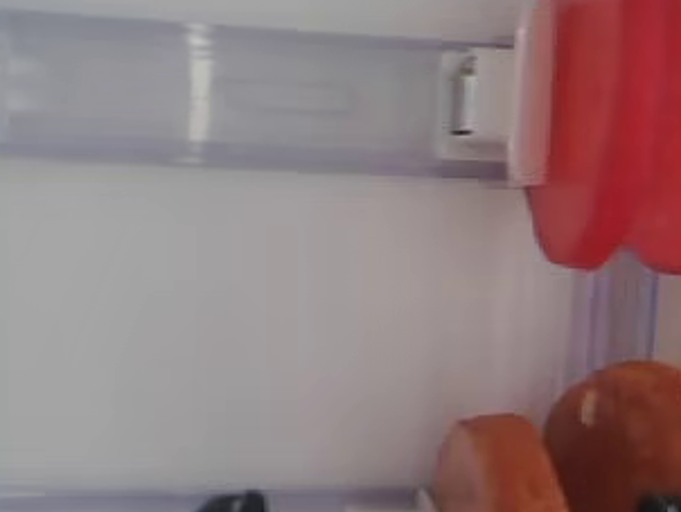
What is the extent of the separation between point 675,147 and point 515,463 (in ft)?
0.236

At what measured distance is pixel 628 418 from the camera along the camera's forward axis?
23.7 centimetres

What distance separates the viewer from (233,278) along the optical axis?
28.4 centimetres

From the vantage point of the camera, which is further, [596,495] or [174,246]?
[174,246]

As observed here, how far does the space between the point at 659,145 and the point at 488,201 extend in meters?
0.070

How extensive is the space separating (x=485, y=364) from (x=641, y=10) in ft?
0.376

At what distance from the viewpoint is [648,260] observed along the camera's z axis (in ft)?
0.801

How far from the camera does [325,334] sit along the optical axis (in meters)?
0.287

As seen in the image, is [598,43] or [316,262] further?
[316,262]

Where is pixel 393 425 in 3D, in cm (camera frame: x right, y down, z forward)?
(1.4, 4.5, 28.9)

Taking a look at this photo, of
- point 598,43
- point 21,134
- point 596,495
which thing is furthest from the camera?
point 21,134

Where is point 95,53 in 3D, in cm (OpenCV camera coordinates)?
(-5.9, -4.9, 27.7)

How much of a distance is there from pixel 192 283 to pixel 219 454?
0.044 meters

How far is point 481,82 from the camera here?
0.798 ft

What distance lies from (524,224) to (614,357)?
4.4 centimetres

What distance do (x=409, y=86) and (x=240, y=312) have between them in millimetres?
72

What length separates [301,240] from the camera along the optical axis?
284 mm

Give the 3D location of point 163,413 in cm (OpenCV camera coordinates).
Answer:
(-4.4, 4.0, 28.4)

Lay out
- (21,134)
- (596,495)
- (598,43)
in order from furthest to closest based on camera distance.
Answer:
(21,134) > (596,495) > (598,43)

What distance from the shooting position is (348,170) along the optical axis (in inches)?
11.18

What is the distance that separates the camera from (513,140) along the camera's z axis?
238 millimetres

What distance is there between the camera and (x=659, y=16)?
20.6 cm

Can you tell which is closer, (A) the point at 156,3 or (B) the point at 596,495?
(B) the point at 596,495
